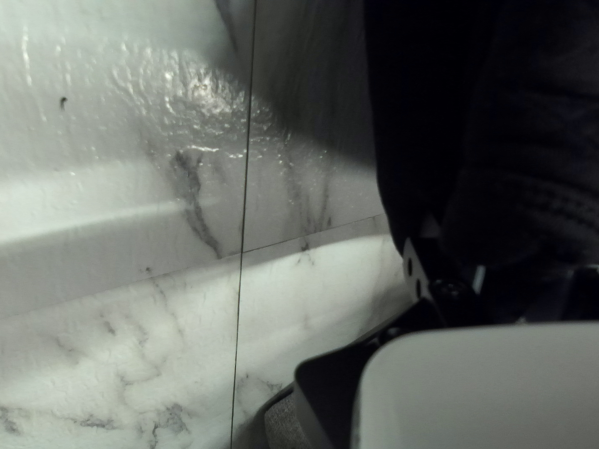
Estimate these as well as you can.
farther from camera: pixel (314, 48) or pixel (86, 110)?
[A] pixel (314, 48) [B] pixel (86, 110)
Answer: A
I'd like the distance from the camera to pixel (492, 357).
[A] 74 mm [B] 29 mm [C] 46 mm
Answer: A
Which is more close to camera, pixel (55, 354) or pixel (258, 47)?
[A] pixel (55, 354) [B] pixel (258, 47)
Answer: B
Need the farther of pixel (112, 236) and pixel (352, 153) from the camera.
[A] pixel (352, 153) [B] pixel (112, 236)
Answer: A
